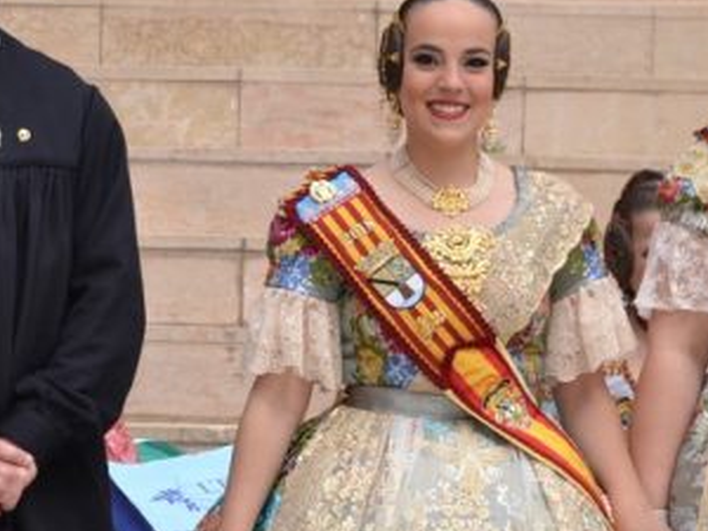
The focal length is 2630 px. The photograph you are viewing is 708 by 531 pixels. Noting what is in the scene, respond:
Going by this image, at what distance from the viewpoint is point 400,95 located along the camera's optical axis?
361 centimetres

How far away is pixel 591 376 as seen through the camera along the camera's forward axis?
143 inches

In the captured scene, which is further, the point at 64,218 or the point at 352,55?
the point at 352,55

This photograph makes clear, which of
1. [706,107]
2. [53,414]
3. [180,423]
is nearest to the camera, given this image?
[53,414]

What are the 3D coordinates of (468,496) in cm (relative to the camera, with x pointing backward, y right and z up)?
(-342, 15, -30)

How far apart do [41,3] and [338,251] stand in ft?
12.8

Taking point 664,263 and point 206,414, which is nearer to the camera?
point 664,263

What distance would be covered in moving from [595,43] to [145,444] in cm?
268

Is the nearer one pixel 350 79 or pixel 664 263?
pixel 664 263

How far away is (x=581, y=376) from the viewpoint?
3616 mm

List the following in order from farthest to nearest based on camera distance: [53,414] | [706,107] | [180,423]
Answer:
[706,107] → [180,423] → [53,414]

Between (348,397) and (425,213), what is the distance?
0.28 m

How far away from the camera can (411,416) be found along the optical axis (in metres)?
3.53

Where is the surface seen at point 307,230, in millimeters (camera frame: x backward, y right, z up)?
(-3551, -62, 48)

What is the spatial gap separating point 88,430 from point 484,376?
1.75 feet

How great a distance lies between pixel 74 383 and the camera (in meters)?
3.40

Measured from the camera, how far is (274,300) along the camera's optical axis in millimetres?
3554

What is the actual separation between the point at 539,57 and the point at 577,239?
3.67 m

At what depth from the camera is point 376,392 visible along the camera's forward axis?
3.58m

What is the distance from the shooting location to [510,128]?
6.81 meters

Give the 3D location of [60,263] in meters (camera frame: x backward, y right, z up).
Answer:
(-3.48, -0.39, 0.00)

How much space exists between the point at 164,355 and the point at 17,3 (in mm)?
1891

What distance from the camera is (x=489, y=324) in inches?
139
